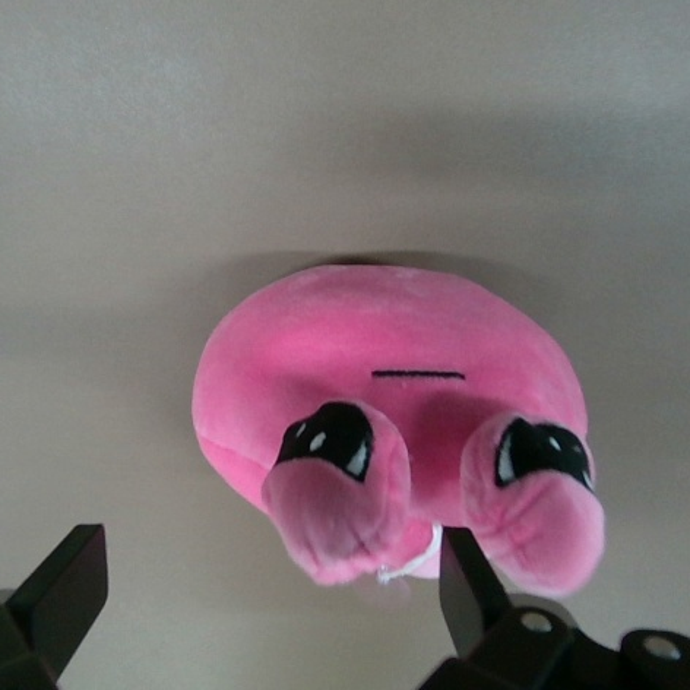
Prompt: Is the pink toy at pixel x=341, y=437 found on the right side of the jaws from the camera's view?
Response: Yes.

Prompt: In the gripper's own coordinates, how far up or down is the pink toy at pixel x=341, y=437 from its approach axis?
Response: 3.1 cm up.

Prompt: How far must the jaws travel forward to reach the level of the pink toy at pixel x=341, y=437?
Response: Approximately 1.9 cm.

